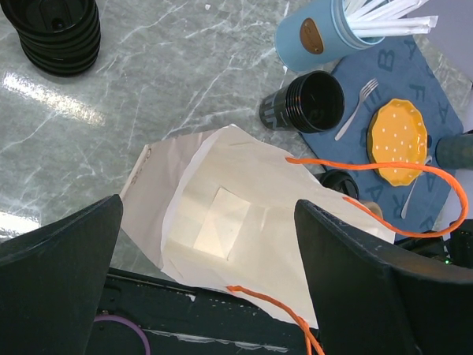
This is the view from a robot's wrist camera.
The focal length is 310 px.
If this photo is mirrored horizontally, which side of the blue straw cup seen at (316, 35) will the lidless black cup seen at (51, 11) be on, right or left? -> right
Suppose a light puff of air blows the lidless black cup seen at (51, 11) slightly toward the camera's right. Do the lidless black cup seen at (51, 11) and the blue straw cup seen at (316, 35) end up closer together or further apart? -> closer together
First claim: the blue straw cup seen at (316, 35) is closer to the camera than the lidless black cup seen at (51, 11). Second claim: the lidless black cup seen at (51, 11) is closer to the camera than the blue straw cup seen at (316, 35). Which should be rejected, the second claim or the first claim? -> the first claim
